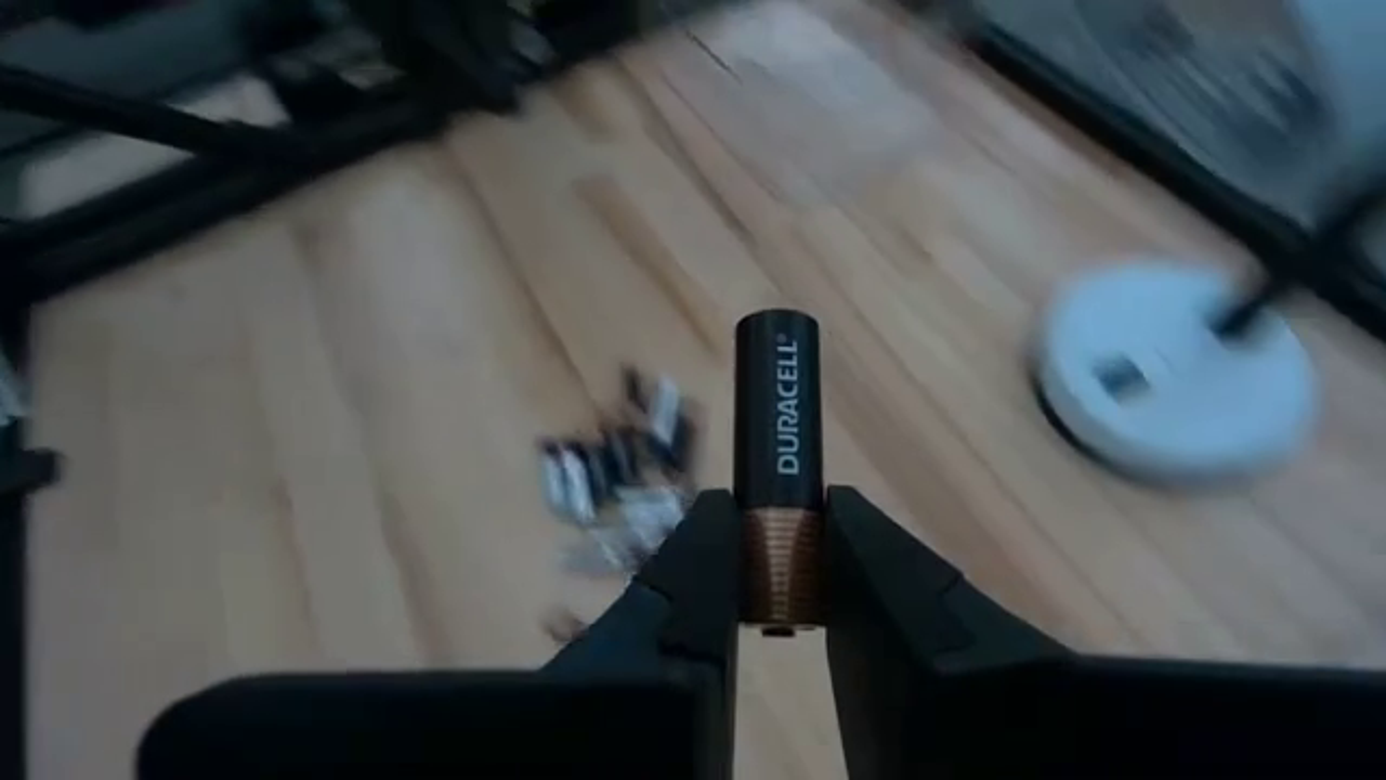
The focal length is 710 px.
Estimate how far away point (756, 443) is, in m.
0.107
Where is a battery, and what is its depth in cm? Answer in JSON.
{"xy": [774, 469], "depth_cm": 10.4}
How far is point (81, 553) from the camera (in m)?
0.407
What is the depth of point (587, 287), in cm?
46.7
